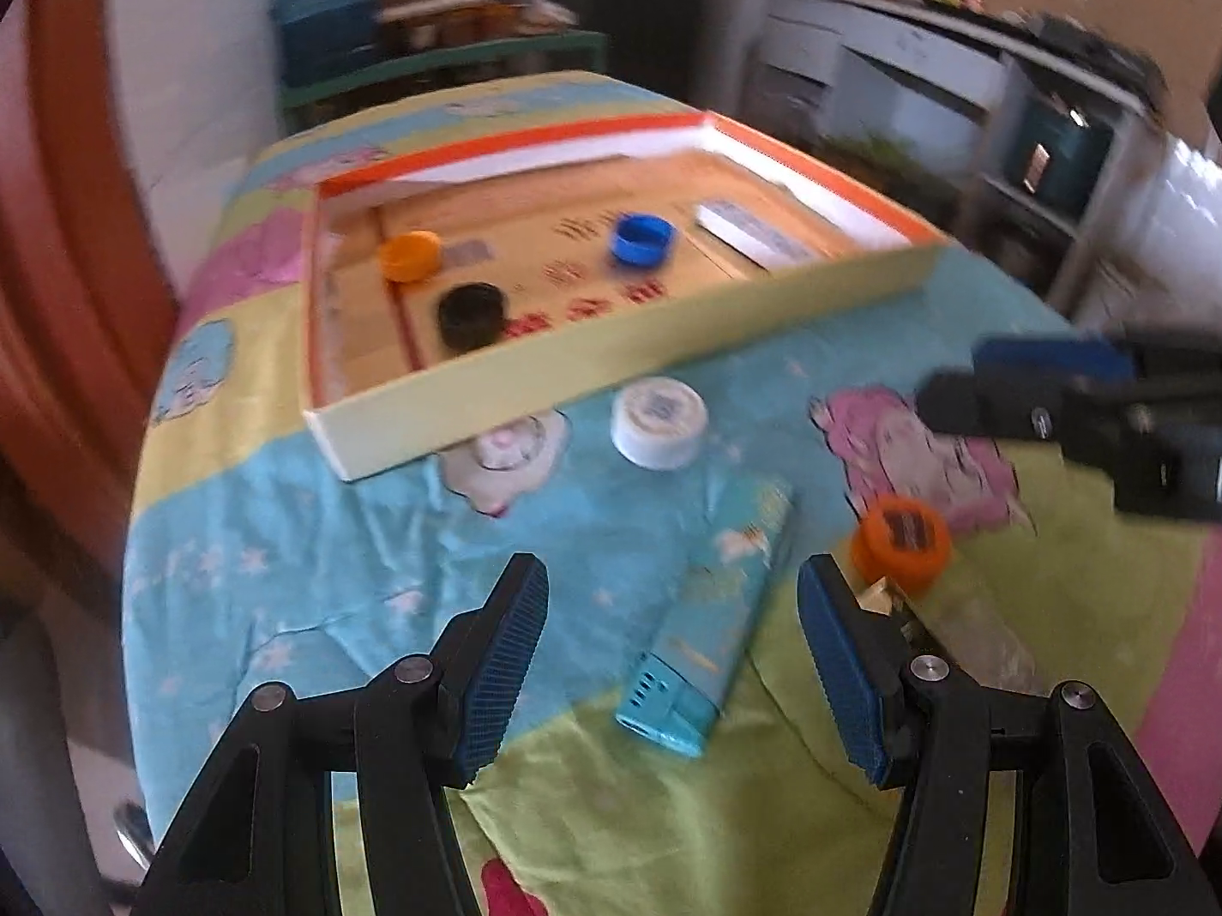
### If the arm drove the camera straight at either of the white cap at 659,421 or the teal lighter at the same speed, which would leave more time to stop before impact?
the white cap

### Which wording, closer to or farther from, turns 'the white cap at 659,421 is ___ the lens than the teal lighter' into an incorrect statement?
closer to

